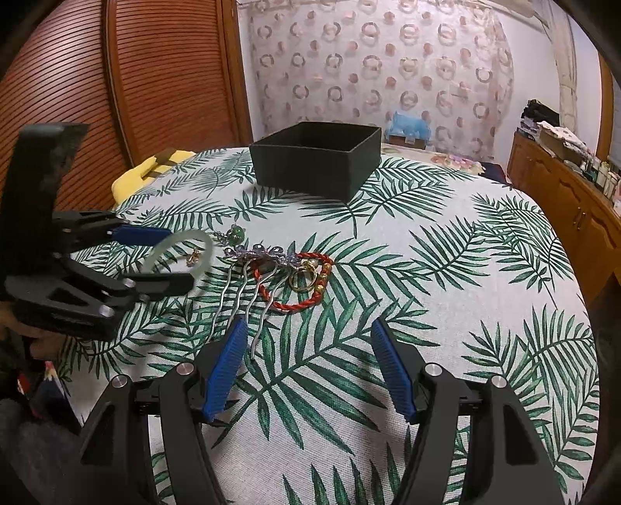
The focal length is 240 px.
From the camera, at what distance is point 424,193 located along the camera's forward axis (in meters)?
0.253

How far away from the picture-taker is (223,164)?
1.253 ft

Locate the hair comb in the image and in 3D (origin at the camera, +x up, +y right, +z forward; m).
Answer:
(260, 255), at (0.005, -0.037, 0.177)

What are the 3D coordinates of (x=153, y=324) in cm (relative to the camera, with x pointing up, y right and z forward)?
(-4.8, -11.9, 15.1)

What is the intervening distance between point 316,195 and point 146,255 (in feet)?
0.657

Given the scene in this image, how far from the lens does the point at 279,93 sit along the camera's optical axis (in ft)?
5.971

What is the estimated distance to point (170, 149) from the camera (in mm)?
660

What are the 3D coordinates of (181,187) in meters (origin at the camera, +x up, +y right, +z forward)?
(0.121, -0.206, 0.335)

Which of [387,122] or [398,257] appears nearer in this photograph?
[398,257]

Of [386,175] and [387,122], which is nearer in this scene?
[386,175]

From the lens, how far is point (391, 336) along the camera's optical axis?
0.324ft

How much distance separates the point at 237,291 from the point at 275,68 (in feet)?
7.647

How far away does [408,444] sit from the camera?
0.285 ft

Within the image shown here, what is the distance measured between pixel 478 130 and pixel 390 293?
2130 millimetres

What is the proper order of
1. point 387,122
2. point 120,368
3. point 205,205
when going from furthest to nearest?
point 387,122, point 205,205, point 120,368

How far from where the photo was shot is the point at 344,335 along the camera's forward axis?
139 millimetres

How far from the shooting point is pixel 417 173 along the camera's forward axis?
11.56 inches

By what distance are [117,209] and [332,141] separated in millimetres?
386
